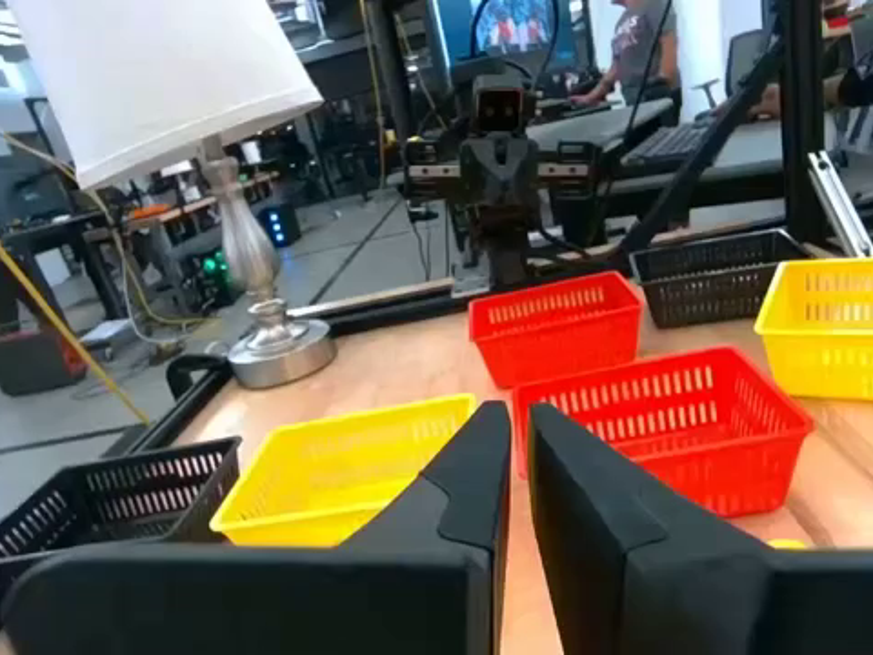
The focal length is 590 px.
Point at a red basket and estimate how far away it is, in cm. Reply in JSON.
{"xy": [686, 410], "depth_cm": 39.7}
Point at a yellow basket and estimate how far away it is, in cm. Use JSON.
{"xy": [864, 352], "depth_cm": 37.3}
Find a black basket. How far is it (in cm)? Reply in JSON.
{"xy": [140, 497], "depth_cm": 44.4}
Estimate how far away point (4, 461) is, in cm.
267.6
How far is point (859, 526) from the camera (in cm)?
29.5
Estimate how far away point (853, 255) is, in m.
0.62
